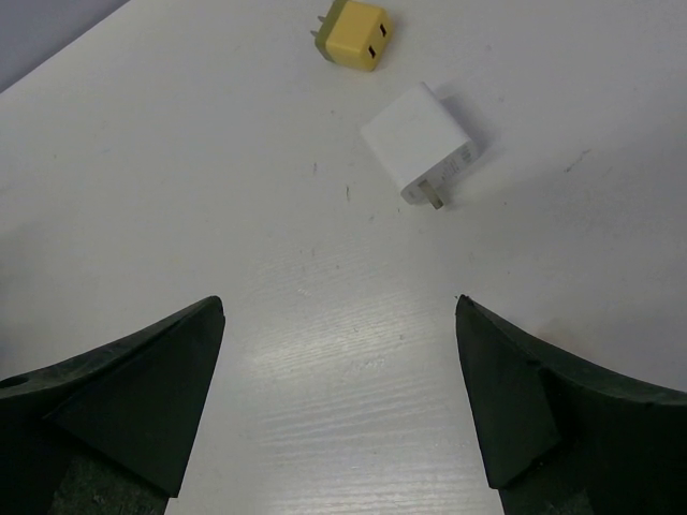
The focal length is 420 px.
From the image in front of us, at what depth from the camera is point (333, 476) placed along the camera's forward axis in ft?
0.90

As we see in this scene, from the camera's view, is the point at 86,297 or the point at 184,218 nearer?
the point at 184,218

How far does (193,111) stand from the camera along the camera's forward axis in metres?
0.39

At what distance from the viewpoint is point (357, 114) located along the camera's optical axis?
318mm

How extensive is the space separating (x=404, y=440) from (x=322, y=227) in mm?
154

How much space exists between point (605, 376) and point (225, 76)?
392 millimetres

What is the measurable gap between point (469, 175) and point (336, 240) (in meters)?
0.10

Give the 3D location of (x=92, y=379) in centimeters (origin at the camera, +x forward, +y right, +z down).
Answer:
(7.9, -4.9, 2.3)

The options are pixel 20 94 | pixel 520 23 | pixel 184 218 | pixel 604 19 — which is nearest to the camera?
pixel 604 19

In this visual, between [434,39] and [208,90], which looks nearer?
[434,39]

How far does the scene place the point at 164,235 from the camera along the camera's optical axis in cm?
37.9

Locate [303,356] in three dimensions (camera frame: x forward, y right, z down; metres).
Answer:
(0.299, -0.035, 0.072)

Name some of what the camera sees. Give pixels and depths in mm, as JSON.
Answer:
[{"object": "white adapter block", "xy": [419, 141], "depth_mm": 263}, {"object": "plug", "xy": [360, 32], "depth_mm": 301}]

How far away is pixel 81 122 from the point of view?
0.47m

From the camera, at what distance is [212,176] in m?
0.37

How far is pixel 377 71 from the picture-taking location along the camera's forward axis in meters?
0.32

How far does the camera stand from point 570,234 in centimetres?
24.3

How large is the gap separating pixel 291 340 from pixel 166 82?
296mm
